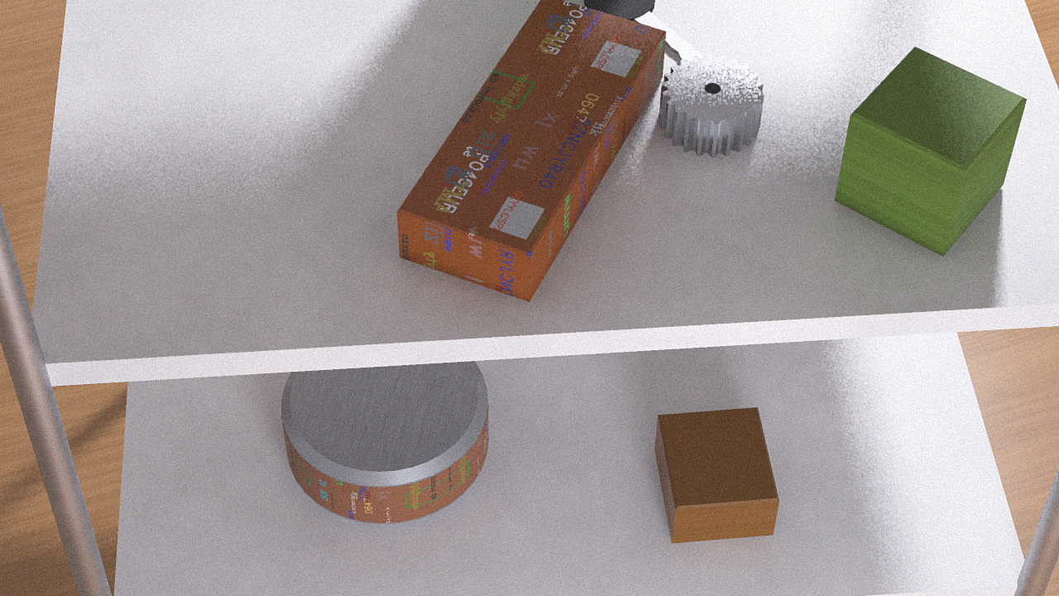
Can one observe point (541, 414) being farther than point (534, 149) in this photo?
Yes

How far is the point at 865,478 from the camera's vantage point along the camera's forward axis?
2.668 feet

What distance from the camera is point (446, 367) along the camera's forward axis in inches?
31.70

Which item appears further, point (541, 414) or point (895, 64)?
point (541, 414)

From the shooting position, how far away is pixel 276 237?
66.2cm

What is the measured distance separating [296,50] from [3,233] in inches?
7.10

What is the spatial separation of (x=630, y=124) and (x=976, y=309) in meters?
0.139

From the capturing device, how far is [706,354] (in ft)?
2.809

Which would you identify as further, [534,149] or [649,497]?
[649,497]

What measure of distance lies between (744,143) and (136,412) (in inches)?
11.83

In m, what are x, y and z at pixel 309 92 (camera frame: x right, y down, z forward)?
(-0.081, -0.075, 0.710)

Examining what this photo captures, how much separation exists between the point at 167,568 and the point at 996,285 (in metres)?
0.348

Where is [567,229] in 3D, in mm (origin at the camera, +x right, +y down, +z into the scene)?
(13, -23, 659)

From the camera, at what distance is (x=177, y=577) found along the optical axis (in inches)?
30.64

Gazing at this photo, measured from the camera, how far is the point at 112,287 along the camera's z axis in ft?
2.123

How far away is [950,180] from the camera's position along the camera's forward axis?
634 mm

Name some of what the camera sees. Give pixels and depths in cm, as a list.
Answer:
- can [386,438]: 78.1 cm

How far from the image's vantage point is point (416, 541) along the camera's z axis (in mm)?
791
